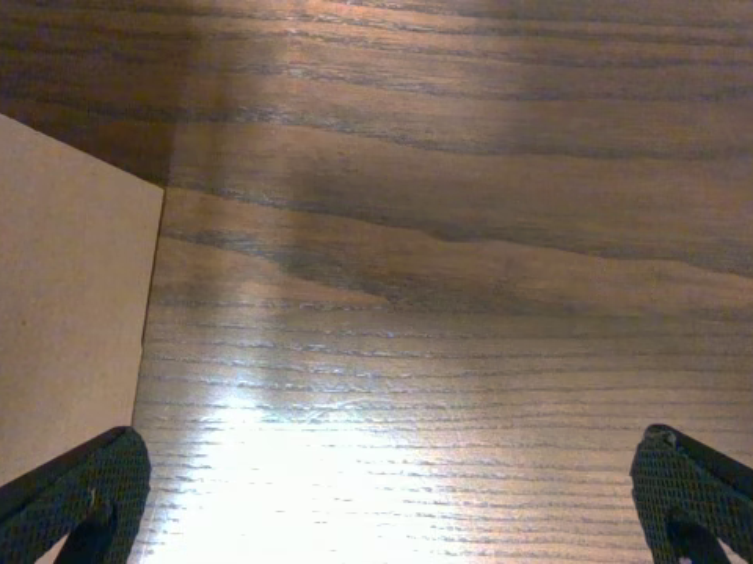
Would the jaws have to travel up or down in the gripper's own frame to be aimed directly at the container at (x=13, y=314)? It's up in the gripper's frame.
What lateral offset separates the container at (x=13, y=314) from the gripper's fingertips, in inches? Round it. 3 in to the left or so.
